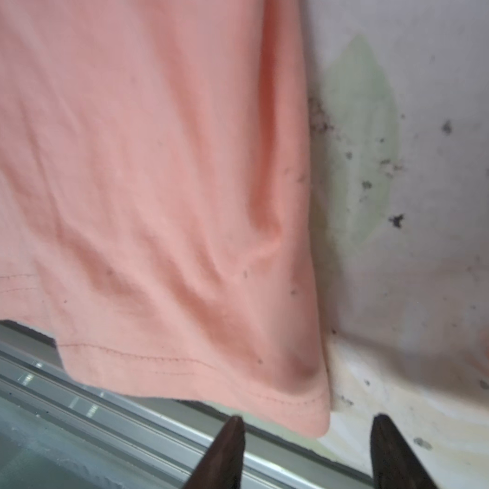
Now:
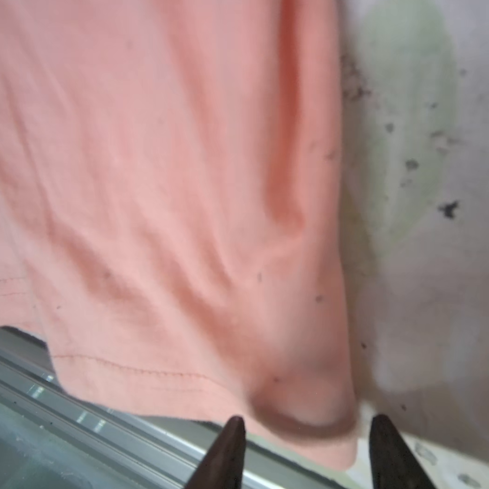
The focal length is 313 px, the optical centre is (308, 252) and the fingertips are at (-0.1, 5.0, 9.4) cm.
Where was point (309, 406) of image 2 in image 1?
[288, 384]
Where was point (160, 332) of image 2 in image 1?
[158, 322]
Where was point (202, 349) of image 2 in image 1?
[195, 337]
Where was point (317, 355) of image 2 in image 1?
[294, 340]
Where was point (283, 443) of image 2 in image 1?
[267, 417]
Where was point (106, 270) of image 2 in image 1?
[109, 269]
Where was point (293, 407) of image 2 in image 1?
[274, 386]
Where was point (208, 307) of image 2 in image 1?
[201, 300]
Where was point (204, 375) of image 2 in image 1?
[197, 360]
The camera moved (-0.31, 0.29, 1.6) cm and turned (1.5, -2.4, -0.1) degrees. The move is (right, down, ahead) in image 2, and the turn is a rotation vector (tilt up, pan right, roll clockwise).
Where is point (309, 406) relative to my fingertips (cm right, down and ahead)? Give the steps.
In image 1: (288, 384)
Lens distortion: small
Without the rotation = (288, 384) rotated by (-1.5, 2.4, 0.1) degrees = (301, 393)
Shift in y = 393 - 406 = -13 px
Pixels from centre = 393 - 252 = 141 px
Depth = (focal length · move down - pixels from centre · move ahead) / shift = (313 · 0.29 - 141 · 1.6) / (-13) = (90.77 - 225.6) / (-13) = -134.83 / (-13) = 10.4 cm
Right of the camera ≈ 0.0 cm
Down from the camera ≈ 4.8 cm
From the fingertips = (right, down, depth) - fingertips = (0.0, 4.8, 10.4) - (-0.1, 5.0, 9.4) = (0.1, -0.2, 1.0) cm
Is that point where the fingertips would close? maybe
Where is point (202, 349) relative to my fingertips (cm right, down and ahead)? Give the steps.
In image 1: (195, 337)
Lens distortion: small
Without the rotation = (195, 337) rotated by (-1.5, 2.4, 0.1) degrees = (209, 344)
Shift in x = 209 - 202 = 7 px, too small to triangulate
Depth ≈ 10.2 cm
Right of the camera ≈ -3.4 cm
Down from the camera ≈ 2.9 cm
From the fingertips = (right, down, depth) - fingertips = (-3.4, 2.9, 10.2) - (-0.1, 5.0, 9.4) = (-3.3, -2.1, 0.8) cm
Is that point where the fingertips would close? no
